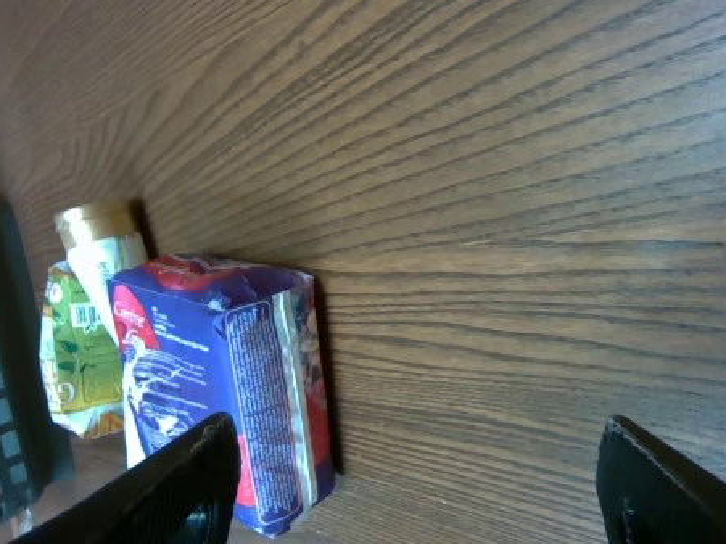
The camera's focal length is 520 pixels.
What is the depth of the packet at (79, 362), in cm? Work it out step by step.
True size: about 13.3 cm
Edge pixels: (60, 263), (95, 437)
Size in the image = sqrt((95 - 60)^2 + (437 - 263)^2) = 177 px
Distance from the camera = focal length * true size / size in the image = 520 * 13.3 / 177 = 39.1 cm
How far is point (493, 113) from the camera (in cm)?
18.9
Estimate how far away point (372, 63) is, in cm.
21.8
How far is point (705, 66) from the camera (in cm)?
14.6
